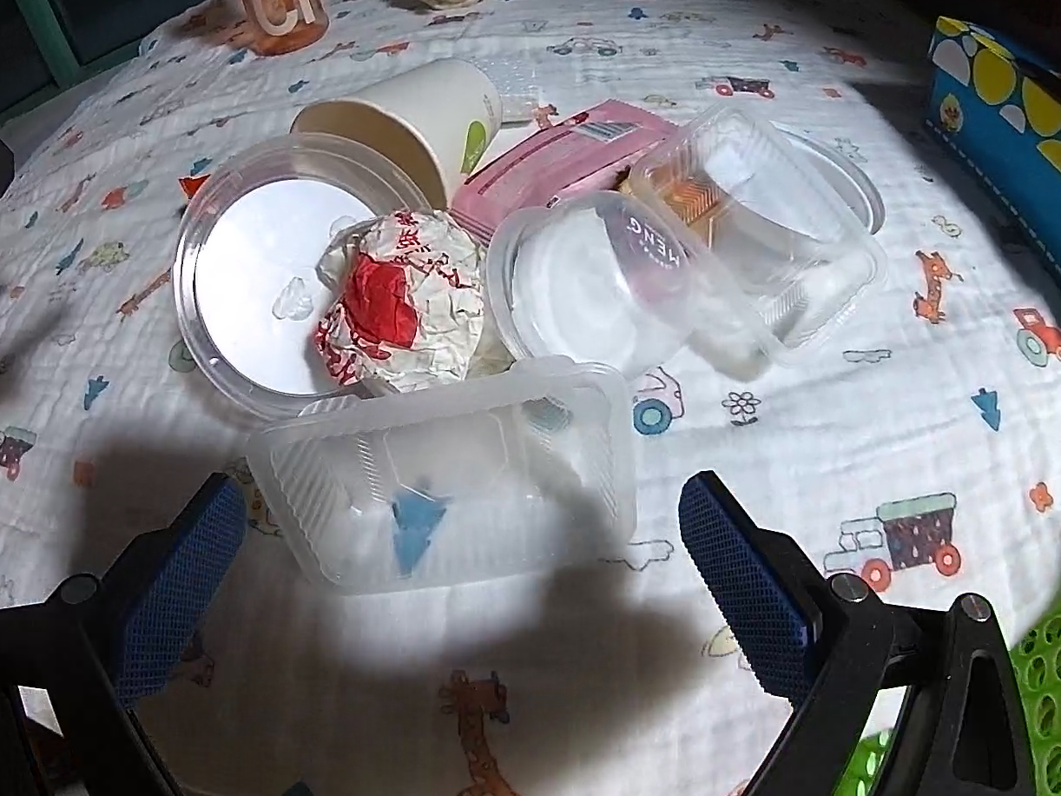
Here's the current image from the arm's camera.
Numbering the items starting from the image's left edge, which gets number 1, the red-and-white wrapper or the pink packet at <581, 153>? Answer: the red-and-white wrapper
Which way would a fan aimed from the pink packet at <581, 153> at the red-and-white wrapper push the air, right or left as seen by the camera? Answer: left
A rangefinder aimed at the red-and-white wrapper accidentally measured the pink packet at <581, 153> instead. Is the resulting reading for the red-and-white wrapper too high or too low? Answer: too high
